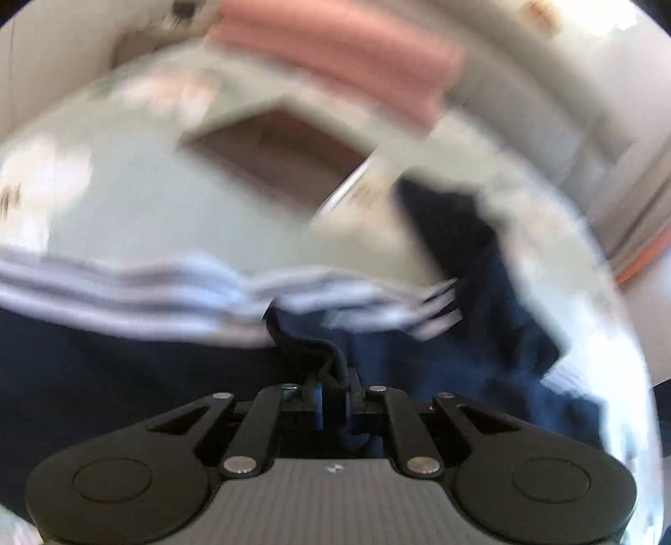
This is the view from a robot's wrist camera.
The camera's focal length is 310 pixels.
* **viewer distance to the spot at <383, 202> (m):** 0.371
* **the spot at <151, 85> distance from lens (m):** 0.336
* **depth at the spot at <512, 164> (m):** 0.957
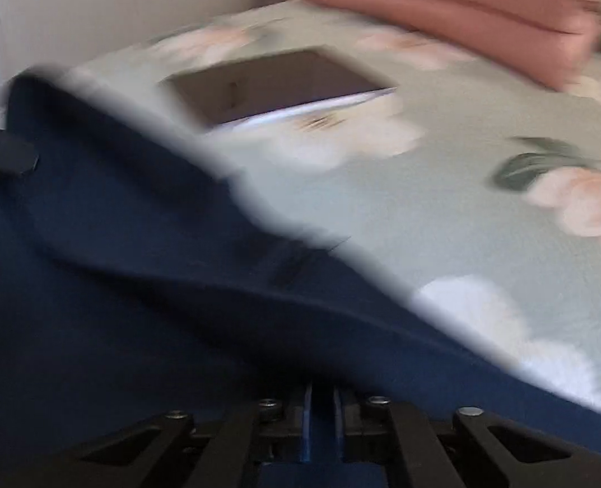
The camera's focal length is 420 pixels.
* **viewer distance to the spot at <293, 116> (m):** 0.417
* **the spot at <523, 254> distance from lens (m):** 0.284
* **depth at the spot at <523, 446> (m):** 0.068
